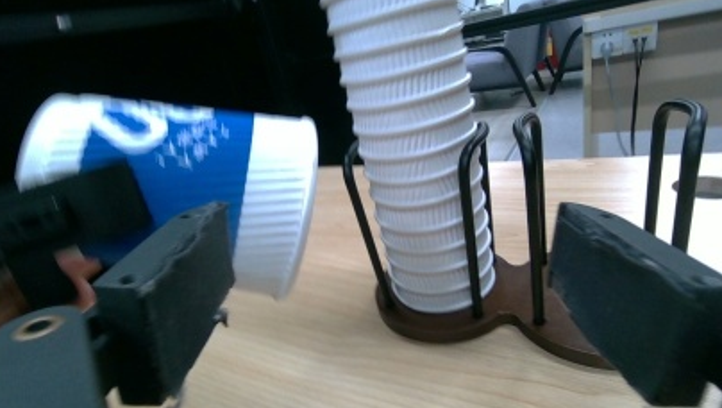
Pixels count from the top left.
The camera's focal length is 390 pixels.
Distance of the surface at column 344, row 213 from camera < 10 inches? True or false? False
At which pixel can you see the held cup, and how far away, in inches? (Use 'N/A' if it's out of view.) column 176, row 174, 5.0 inches
